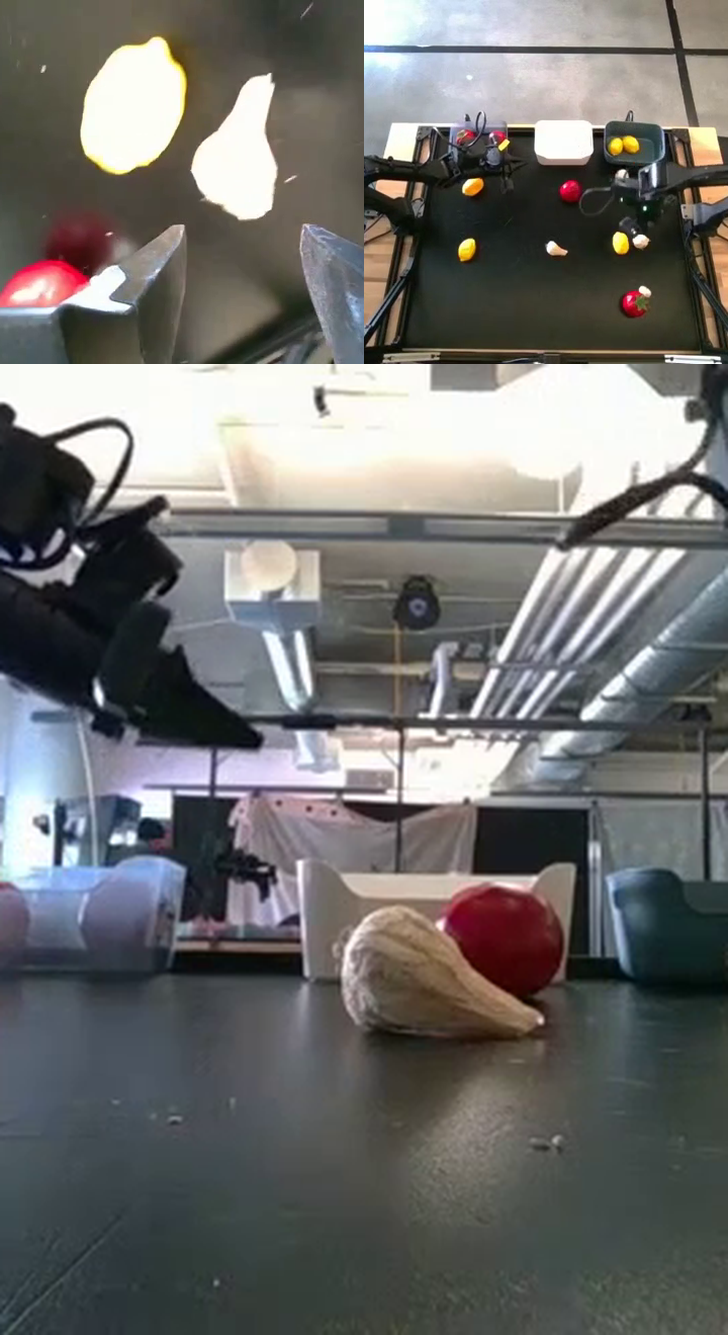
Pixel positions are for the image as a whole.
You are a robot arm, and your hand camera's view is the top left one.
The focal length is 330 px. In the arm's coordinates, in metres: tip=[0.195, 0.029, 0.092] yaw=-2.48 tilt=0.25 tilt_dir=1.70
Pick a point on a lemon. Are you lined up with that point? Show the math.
Lemon: at (132, 107)
Spot straight below the gripper: (258, 121)
Offset right in the picture ~ -0.058 m
Offset up in the picture ~ 0.021 m
Picture right, in the arm's axes = (cos(yaw), sin(yaw)) = (cos(-2.48), sin(-2.48)) = (-0.789, -0.614)
Picture up, in the arm's axes = (-sin(yaw), cos(yaw)) = (0.614, -0.789)
Move = offset right * picture right + offset up * picture up = -0.058 * (-0.789, -0.614) + 0.021 * (0.614, -0.789) = (0.059, 0.019) m
Target = tip + move = (0.195, 0.029) + (0.059, 0.019) = (0.254, 0.048) m
Distance to move = sqrt(0.059**2 + 0.019**2) = 0.062 m
Lined up (within 0.02 m)? 0.062 >= 0.02, so no
